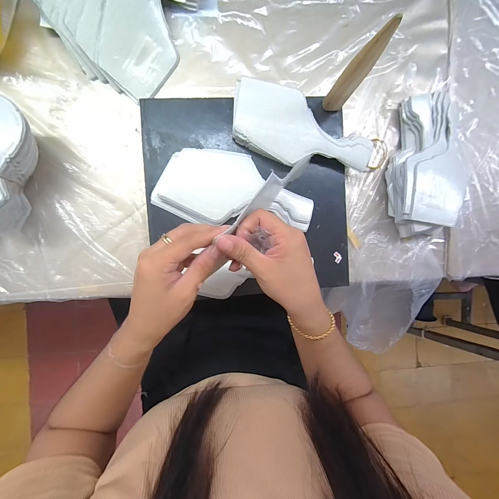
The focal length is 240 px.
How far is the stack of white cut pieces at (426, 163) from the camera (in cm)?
39.2
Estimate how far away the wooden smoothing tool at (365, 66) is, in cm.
31.6
